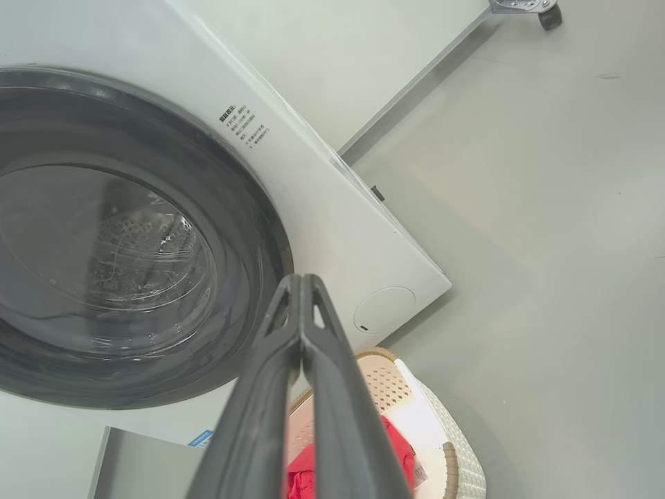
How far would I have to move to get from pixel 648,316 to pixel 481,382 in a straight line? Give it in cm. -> 21.3
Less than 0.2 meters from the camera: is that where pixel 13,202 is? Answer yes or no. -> no
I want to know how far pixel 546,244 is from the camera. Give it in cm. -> 54.5
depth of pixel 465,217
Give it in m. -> 0.694
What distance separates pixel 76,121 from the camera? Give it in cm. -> 31.2
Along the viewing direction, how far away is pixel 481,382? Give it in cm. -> 49.0
